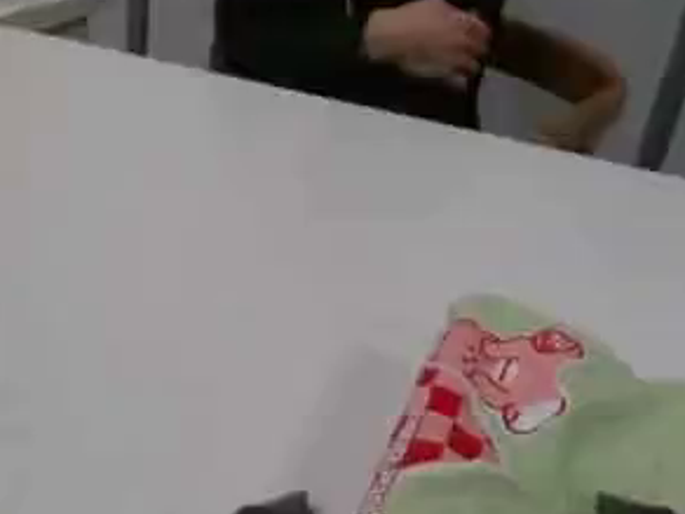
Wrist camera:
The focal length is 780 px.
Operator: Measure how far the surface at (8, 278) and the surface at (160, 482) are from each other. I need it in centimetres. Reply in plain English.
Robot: My estimate is 13 centimeters.
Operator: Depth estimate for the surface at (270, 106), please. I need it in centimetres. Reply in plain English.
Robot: I'd estimate 59 centimeters.
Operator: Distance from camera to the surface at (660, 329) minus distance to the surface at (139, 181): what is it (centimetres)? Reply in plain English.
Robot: Something like -6 centimeters.
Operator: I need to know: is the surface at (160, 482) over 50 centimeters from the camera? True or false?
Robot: False
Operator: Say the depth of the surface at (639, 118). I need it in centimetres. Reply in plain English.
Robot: I'd say 182 centimeters.
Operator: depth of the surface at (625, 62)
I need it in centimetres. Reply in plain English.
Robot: About 178 centimeters from the camera.
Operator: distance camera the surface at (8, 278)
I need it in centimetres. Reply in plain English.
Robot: 32 centimeters.
